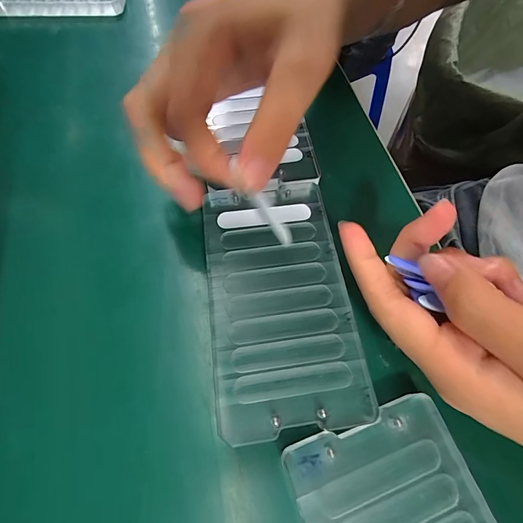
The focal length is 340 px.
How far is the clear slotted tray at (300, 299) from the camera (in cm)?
17.5
